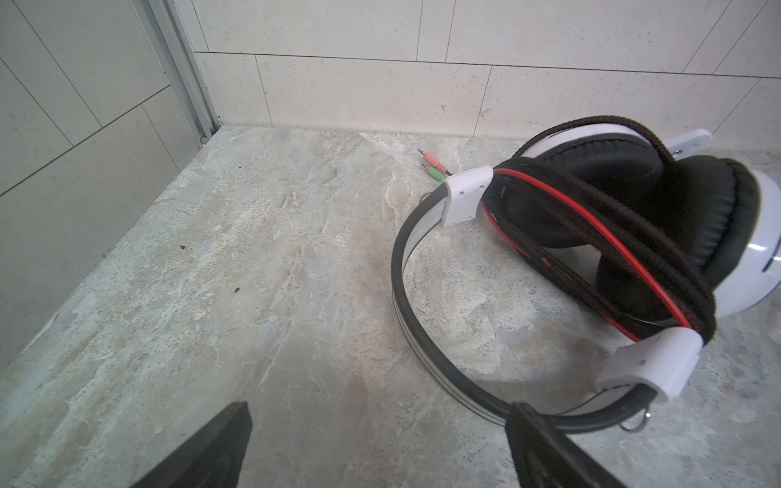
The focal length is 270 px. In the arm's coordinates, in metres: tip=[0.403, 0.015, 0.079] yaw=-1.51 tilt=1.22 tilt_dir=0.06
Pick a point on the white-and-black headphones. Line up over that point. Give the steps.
White-and-black headphones: pixel (633, 236)
Spot straight below the gripper: (373, 460)
Error right in the image ≈ 0.143 m
Error up in the image ≈ 0.083 m
Image right, in the arm's axes = (cos(yaw), sin(yaw)) = (cos(-1.51), sin(-1.51)) = (0.061, -0.998)
Image up, in the arm's axes = (-sin(yaw), cos(yaw)) = (0.998, 0.061)
Move = error right * image right + error up * image up = 0.143 * (0.061, -0.998) + 0.083 * (0.998, 0.061) = (0.092, -0.138) m
New position = tip + move = (0.403, 0.015) + (0.092, -0.138) = (0.495, -0.123) m
Length of the move = sqrt(0.092^2 + (-0.138)^2) = 0.166 m
Lined up before the move (within 0.02 m)? 0.166 >= 0.02, so no
